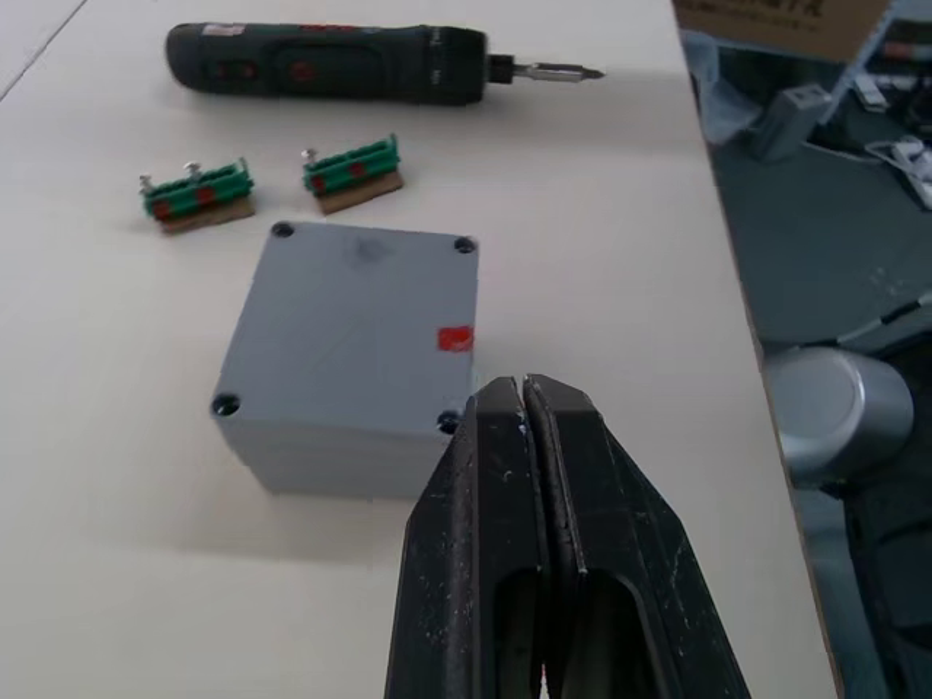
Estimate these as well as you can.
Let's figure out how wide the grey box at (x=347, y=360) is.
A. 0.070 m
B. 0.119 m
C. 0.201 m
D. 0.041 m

A. 0.070 m

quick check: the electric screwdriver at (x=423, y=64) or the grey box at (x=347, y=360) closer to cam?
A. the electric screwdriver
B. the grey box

B. the grey box

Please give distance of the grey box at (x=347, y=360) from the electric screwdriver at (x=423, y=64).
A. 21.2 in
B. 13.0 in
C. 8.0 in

C. 8.0 in

